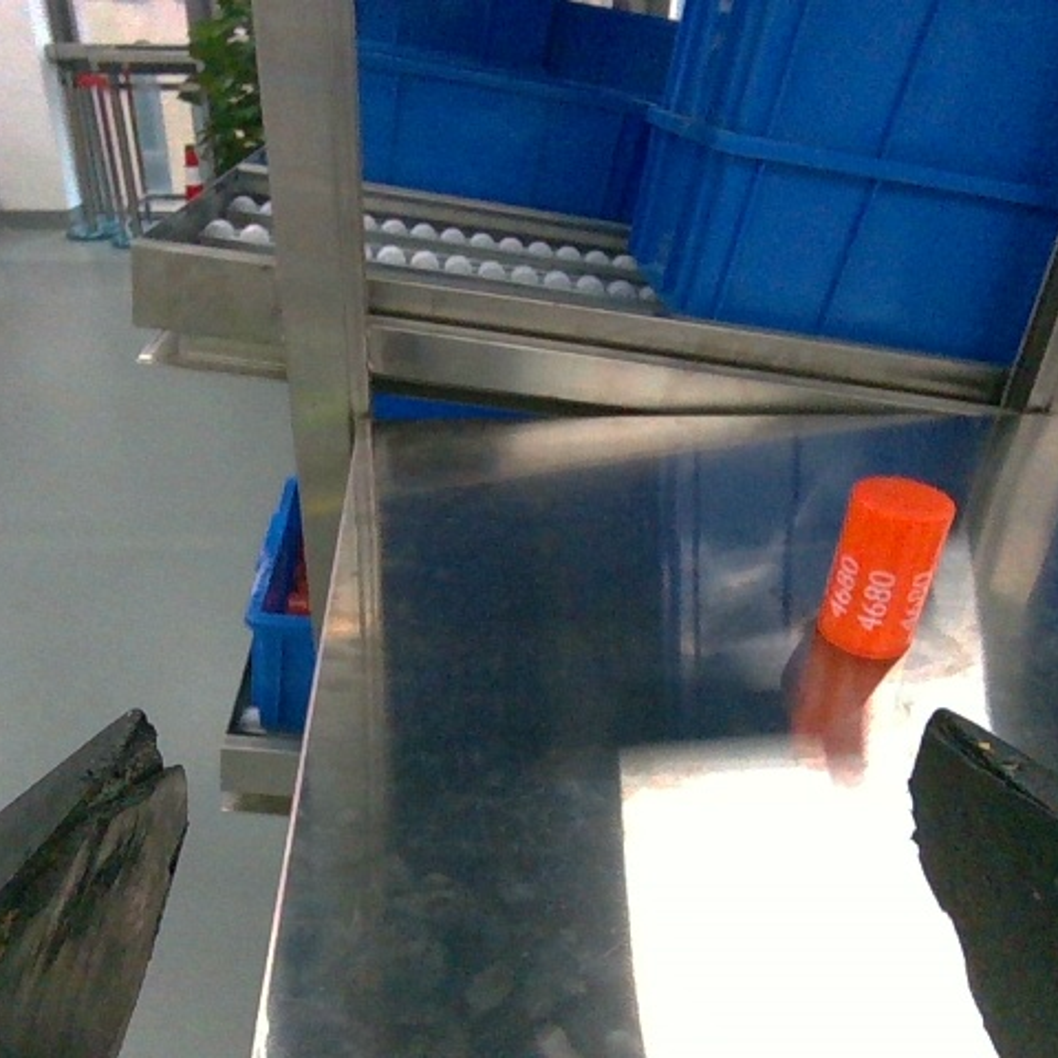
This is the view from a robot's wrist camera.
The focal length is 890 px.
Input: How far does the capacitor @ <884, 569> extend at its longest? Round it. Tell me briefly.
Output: Around 9 centimeters, longest side.
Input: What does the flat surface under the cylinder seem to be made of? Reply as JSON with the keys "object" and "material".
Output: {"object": "flat surface", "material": "metal"}
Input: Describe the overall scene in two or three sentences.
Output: A gripper with two dark, worn fingers is held over a shiny metal surface, where an orange cylinder with white numbers stands on the right. Behind it are large blue plastic bins on a metal rack with rows of white rollers. To the left is a grey floor, with a smaller blue bin lower down and a green plant in the background.
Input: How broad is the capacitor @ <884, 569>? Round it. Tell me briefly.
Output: 5 centimeters, roughly.
